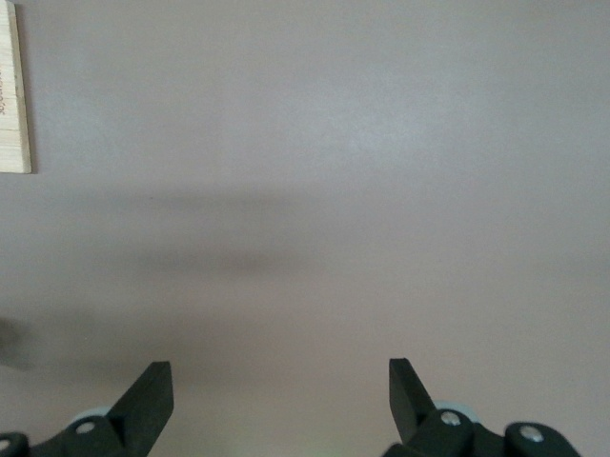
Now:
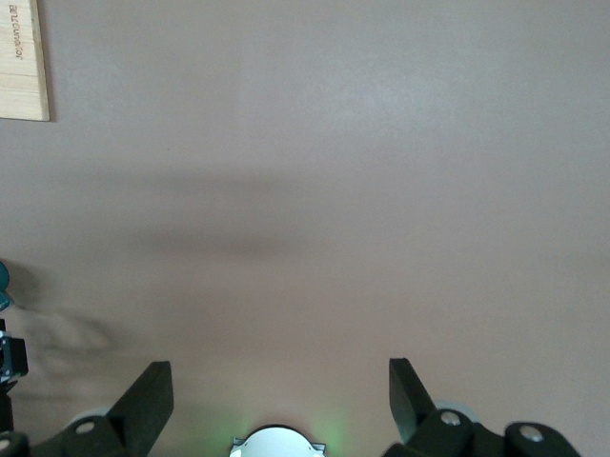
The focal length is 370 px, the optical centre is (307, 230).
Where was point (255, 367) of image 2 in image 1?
[246, 417]
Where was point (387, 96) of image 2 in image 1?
[370, 140]
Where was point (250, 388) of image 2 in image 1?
[241, 439]
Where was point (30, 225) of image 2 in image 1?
[11, 277]
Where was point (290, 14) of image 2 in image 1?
[270, 64]
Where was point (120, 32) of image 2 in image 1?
[103, 85]
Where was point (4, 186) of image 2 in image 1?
out of view
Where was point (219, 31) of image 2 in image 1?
[201, 82]
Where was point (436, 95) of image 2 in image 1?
[418, 137]
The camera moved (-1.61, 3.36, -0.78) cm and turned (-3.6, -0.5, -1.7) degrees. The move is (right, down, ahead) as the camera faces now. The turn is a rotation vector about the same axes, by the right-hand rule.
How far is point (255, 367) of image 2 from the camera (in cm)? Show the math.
In image 1: (246, 417)
Lens distortion: small
With the camera's turn undone = (246, 417) rotated by (3.6, 0.5, 1.7) degrees = (246, 387)
Shift in y = 387 - 367 = 20 px
Pixels from centre = 387 - 230 = 157 px
Depth = (focal length × move down - pixels from centre × move ahead) / shift = (370 × 3.36 - 157 × (-0.78)) / 20 = (1243.2 - (-122.46)) / 20 = 1365.66 / 20 = 68.3 cm
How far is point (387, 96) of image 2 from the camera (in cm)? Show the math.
In image 1: (370, 140)
Lens distortion: small
With the camera's turn undone = (370, 140) rotated by (3.6, 0.5, 1.7) degrees = (377, 117)
Shift in y = 117 - 96 = 21 px
Pixels from centre = 117 - 230 = -113 px
Depth = (focal length × move down - pixels from centre × move ahead) / shift = (370 × 3.36 - (-113) × (-0.78)) / 21 = (1243.2 - 88.14) / 21 = 1155.06 / 21 = 55.0 cm
